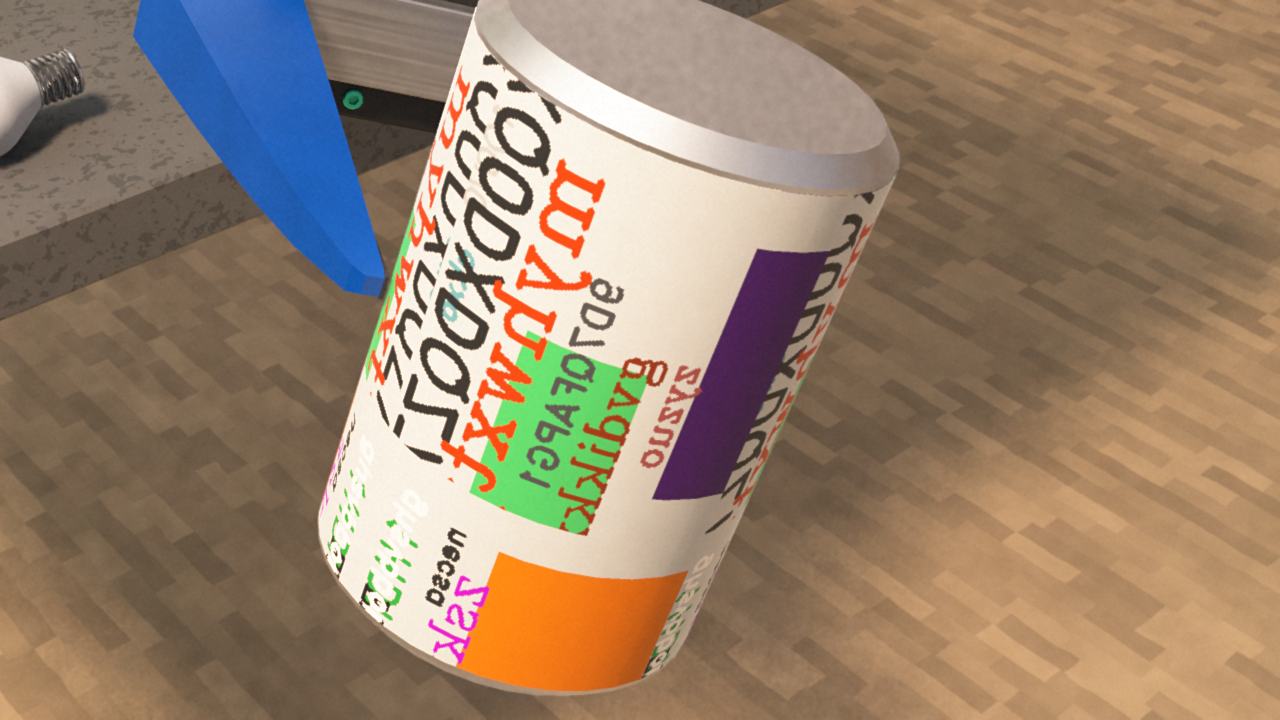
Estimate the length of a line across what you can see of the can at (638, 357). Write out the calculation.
Real span ≈ 7.1 cm
Endpoints: (391, 280), (791, 405)
Span in the image = √((791 − 391)² + (405 − 280)²) = 419 px
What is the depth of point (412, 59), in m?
0.40
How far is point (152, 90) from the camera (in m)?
0.63
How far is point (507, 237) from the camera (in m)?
0.26
